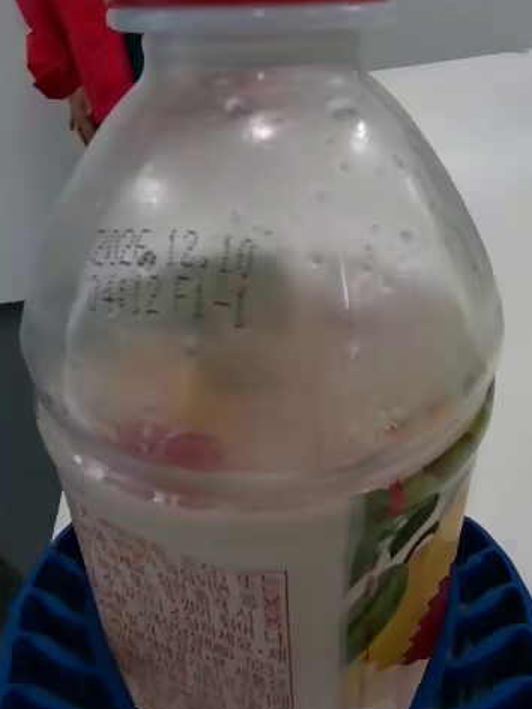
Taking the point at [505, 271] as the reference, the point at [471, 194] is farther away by 0.101 m.
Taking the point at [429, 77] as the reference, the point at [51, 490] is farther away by 0.500 m.
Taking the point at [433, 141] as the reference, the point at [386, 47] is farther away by 0.953 m.
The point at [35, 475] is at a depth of 1.353 m.
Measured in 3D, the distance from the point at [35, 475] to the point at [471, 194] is 1.189 m.
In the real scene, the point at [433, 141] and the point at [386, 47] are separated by 1.142 m, point to point.
